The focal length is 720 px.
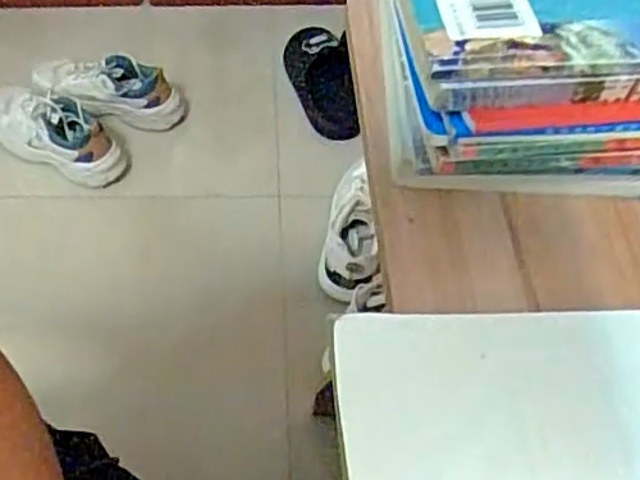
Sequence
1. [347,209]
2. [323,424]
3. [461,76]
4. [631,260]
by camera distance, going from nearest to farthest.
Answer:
[461,76] < [631,260] < [323,424] < [347,209]

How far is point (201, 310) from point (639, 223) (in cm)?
89.7

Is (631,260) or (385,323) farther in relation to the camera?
(631,260)

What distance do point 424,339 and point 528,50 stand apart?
13.1cm

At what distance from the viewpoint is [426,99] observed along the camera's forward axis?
1.053ft

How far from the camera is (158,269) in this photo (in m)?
1.239

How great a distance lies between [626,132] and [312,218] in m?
0.958

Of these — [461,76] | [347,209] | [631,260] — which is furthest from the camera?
[347,209]

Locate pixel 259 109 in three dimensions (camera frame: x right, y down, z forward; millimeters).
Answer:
(-121, -254, 1388)

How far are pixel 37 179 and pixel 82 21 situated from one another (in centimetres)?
41.5

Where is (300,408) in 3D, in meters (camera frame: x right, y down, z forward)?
(-0.033, 0.251, 1.091)

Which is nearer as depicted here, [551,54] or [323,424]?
[551,54]

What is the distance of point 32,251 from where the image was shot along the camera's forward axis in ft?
3.897

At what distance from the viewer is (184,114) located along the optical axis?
134.6 centimetres

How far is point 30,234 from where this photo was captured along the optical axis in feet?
3.953

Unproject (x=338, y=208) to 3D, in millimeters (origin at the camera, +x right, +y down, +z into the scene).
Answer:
(27, -54, 1205)

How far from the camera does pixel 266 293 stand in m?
1.226

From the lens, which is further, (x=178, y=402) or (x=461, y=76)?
(x=178, y=402)

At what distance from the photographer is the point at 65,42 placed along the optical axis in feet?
4.784

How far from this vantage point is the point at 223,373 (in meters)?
1.123

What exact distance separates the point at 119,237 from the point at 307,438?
48.2cm

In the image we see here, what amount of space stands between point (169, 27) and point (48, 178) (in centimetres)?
43.4

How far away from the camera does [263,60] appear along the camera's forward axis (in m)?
1.443
